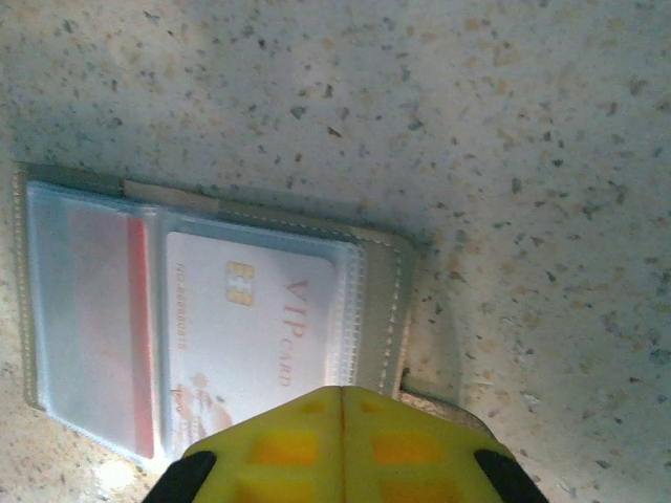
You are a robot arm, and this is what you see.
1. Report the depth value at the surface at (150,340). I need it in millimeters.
About 130mm
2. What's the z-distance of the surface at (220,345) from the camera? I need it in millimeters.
About 117mm
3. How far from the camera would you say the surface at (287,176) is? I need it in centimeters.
About 11.2cm
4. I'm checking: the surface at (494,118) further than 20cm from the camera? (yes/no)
No
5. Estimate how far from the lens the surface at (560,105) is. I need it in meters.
About 0.082m
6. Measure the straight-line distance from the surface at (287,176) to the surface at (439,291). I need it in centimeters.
About 5.0cm
